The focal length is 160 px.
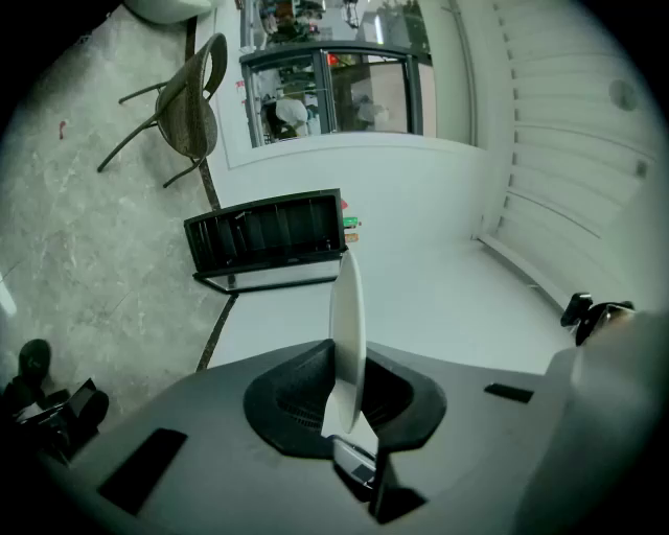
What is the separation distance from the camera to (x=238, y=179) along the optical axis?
969 millimetres

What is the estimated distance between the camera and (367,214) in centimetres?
120.4

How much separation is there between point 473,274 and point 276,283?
1577 millimetres

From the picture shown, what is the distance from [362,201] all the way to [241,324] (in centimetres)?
124.4

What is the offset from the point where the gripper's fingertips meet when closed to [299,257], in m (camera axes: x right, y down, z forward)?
(-0.211, -0.098, 0.755)

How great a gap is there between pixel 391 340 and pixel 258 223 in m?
1.129

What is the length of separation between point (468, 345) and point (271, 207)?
1336 mm

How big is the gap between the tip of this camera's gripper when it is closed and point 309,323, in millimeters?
881

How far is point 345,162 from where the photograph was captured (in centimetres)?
100.3

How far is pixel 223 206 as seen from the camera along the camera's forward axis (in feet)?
3.453

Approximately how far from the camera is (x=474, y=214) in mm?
1308

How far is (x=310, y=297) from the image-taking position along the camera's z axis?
43.08 inches

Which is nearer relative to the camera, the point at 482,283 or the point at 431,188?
the point at 482,283

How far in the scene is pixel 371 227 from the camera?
4.124ft

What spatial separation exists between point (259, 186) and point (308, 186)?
362mm

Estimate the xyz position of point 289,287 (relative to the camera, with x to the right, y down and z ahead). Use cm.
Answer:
(-36.4, 17.3, 119.0)

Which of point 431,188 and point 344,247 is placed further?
point 431,188

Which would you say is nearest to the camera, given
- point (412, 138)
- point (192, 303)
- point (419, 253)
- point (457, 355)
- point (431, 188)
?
point (457, 355)

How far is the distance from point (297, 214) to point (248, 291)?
711mm

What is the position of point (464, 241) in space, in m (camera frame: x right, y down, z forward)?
(1.421, -0.263, 1.461)

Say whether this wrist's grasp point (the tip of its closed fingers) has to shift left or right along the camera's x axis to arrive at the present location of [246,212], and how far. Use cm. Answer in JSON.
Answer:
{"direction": "left", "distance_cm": 52.9}

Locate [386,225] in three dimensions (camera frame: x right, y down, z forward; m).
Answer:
(0.417, -0.337, 1.261)

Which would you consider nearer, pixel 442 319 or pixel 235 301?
pixel 442 319

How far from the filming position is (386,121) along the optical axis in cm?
104.3

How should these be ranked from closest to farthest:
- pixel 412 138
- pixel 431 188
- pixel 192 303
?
pixel 192 303
pixel 412 138
pixel 431 188

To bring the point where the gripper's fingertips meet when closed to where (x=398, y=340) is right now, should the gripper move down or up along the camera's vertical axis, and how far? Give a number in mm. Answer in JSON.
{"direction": "down", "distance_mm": 345}

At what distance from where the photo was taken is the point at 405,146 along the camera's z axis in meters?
0.972
